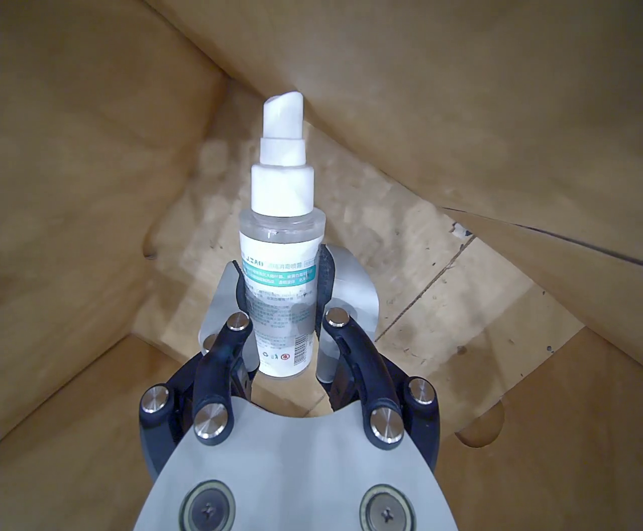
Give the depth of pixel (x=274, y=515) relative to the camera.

about 2.7 inches

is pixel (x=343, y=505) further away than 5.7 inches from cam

no

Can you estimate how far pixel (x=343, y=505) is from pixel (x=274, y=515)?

about 0.8 inches

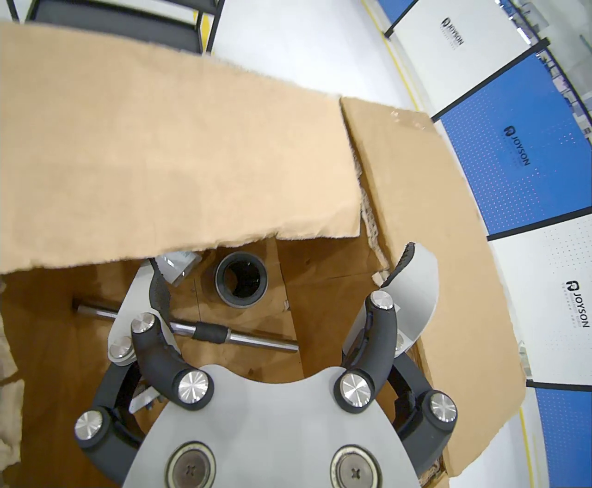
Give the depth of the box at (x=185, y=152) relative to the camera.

about 4.8 inches

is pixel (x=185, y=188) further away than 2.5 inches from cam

yes

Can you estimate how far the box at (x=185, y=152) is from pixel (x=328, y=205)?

about 3.7 inches

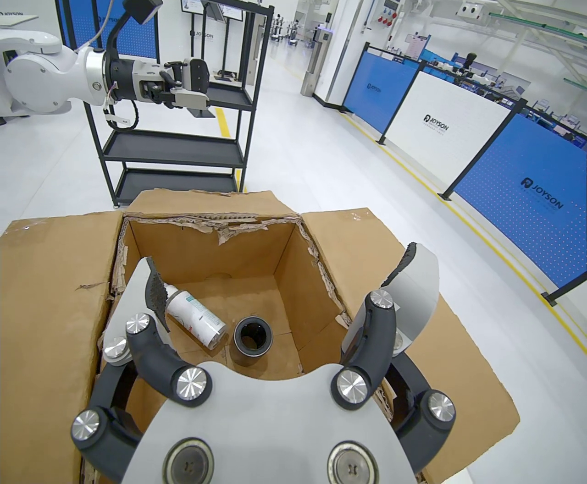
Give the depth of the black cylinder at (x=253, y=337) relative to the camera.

about 12.7 inches

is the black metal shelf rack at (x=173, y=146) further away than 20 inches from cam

yes

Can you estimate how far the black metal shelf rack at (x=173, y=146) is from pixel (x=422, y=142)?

about 113.3 inches

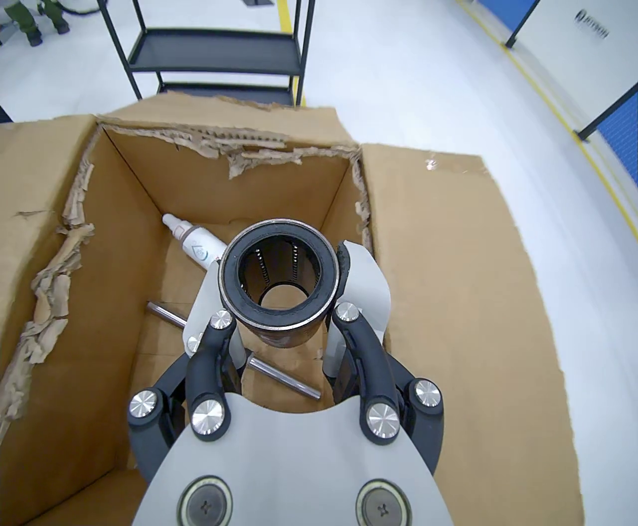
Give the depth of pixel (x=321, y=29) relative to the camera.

about 71.3 inches

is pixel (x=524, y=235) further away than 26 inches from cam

yes

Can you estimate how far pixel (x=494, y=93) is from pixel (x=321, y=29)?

about 57.8 inches

